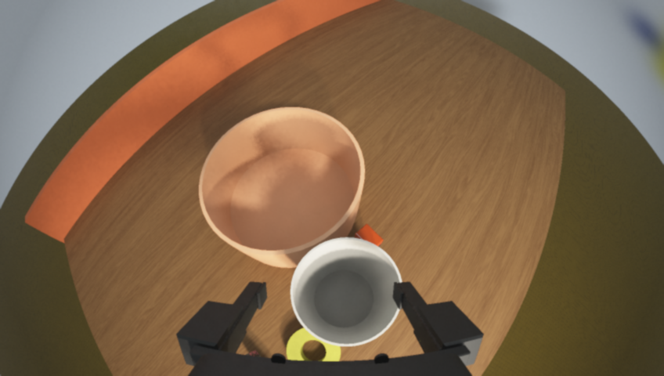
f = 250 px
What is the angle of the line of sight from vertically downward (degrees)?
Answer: around 28 deg
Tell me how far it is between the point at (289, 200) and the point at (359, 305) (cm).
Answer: around 18.2cm
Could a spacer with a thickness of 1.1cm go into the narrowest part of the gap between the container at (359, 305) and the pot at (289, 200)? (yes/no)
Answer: yes
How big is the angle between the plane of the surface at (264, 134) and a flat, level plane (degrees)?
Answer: around 88 deg
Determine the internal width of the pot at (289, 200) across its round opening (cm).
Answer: around 20.0cm
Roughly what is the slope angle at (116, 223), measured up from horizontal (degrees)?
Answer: around 0 deg
